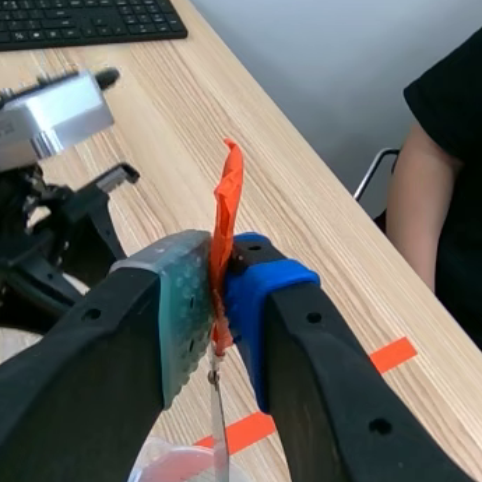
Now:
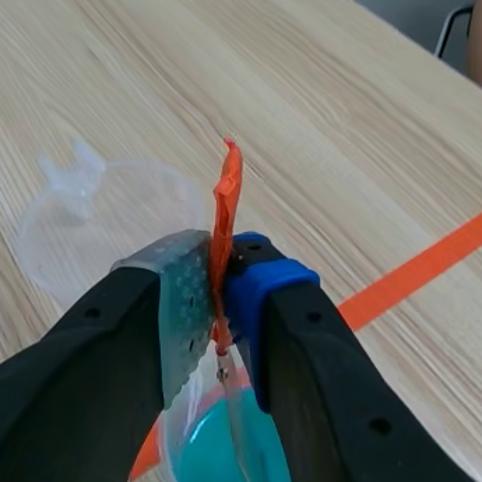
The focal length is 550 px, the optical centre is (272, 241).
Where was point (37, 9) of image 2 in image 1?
[25, 83]
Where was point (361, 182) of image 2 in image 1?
hidden
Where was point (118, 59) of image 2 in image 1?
[92, 151]
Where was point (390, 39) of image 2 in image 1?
[326, 182]
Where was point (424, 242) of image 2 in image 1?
hidden
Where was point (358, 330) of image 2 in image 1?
[256, 441]
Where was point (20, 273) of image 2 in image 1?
out of view
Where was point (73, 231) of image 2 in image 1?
hidden
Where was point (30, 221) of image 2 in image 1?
out of view
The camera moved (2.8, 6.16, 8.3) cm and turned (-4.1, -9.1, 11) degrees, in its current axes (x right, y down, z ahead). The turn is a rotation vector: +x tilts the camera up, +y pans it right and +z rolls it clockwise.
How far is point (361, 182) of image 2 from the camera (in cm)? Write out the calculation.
In image 1: hidden, so can't triangulate
Depth: about 41.6 cm
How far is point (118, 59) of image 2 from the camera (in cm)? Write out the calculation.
In image 1: (92, 151)
Lens distortion: small
Without the rotation = (92, 151) rotated by (4.1, 9.1, -11) degrees = (166, 142)
Disparity in y = 142 - 59 = 83 px
Pixels from centre = 142 - 241 = -99 px
Depth = (focal length * move down - pixels from centre * move ahead) / disparity = (550 * 6.16 - (-99) * 8.3) / 83 = (3388 - (-821.7)) / 83 = 4209.7 / 83 = 50.7 cm
